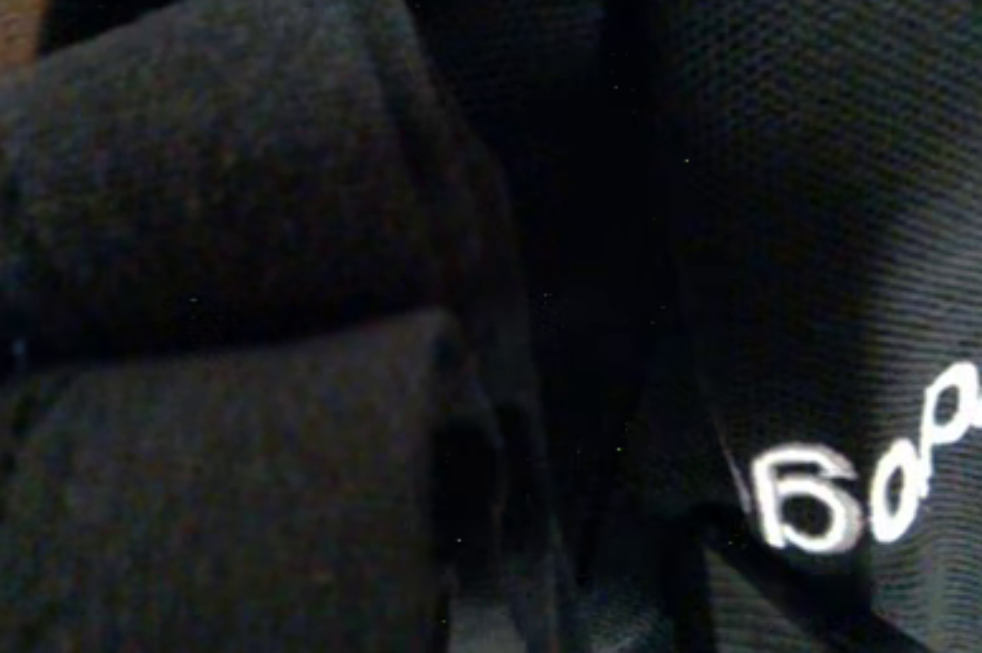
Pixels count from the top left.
Which way is the small white logo from the fingertips, left or right, and how far? Tell me briefly.
Probably 2.2 in to the right.
